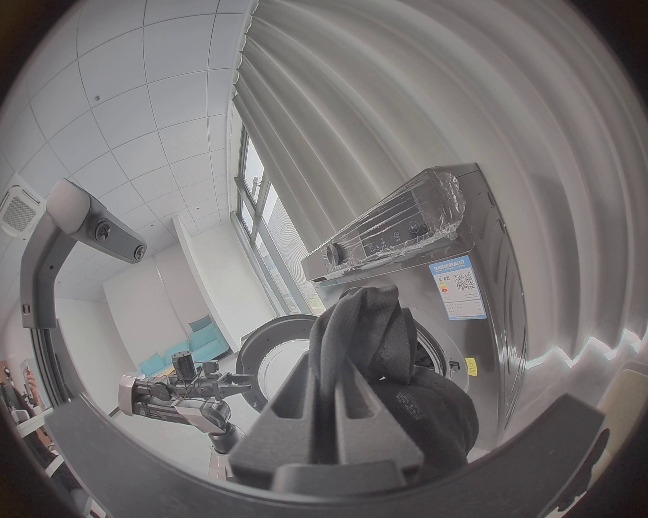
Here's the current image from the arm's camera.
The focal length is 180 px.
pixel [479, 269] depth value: 194 mm
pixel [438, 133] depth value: 457 mm
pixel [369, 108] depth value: 568 mm
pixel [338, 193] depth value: 950 mm
